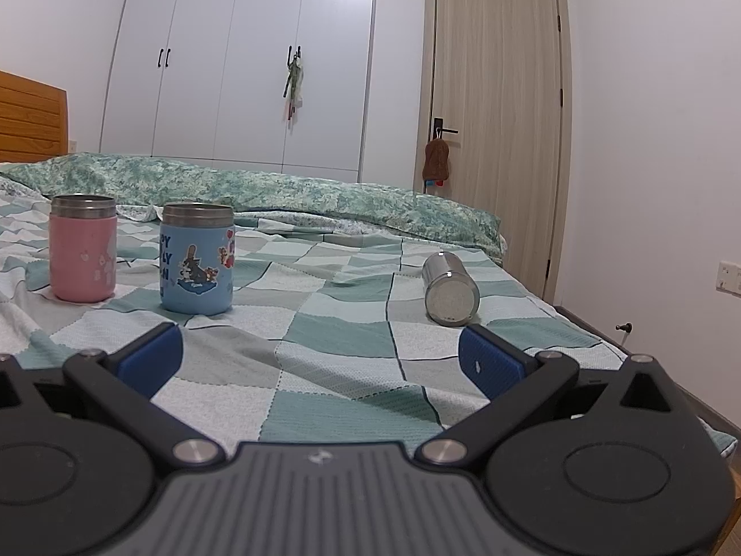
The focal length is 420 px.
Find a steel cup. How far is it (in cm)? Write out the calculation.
Pixel: (450, 289)
Edge pixels: (424, 292), (477, 286)
Apparent span = √((477 - 424)² + (292 - 286)²) = 53 px
True span ≈ 6.1 cm
Distance from the camera = focal length × true span / apparent span = 420 × 6.1 / 53 = 48.3 cm
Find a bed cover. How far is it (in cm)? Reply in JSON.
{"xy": [337, 345], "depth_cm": 37.7}
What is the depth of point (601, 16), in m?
1.755
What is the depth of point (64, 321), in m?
0.333
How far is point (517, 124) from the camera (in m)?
2.224
